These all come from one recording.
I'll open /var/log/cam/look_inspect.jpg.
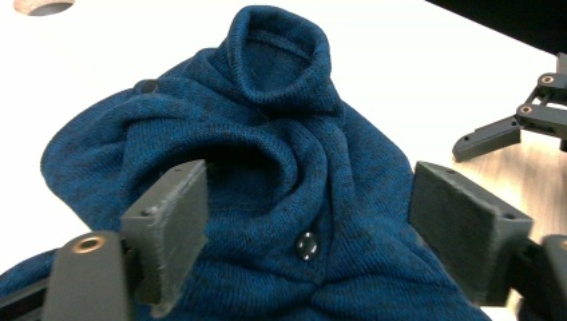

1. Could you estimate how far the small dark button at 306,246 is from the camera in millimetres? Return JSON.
{"result_mm": 128}
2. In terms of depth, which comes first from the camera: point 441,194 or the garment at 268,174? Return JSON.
{"result": "point 441,194"}
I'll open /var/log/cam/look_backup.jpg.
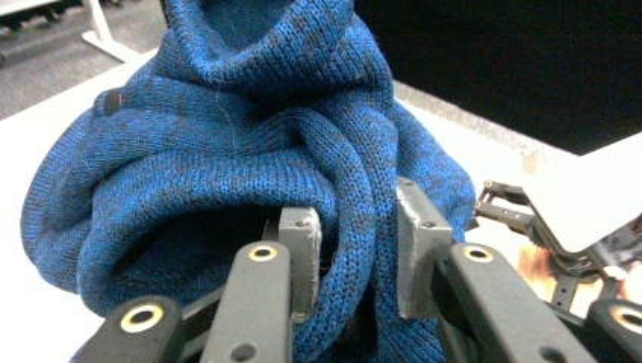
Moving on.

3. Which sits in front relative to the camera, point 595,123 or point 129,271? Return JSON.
{"result": "point 129,271"}
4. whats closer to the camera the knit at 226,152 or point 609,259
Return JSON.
{"result": "knit at 226,152"}
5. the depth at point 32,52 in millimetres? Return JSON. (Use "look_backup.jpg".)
{"result_mm": 1515}
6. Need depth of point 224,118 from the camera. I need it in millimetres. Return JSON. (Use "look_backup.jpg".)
{"result_mm": 98}
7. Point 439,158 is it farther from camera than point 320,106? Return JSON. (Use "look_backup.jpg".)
{"result": true}
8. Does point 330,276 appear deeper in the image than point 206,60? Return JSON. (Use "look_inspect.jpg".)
{"result": false}
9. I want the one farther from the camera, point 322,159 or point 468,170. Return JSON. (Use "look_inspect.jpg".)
{"result": "point 468,170"}
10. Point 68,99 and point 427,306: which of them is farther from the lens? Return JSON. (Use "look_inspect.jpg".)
{"result": "point 68,99"}
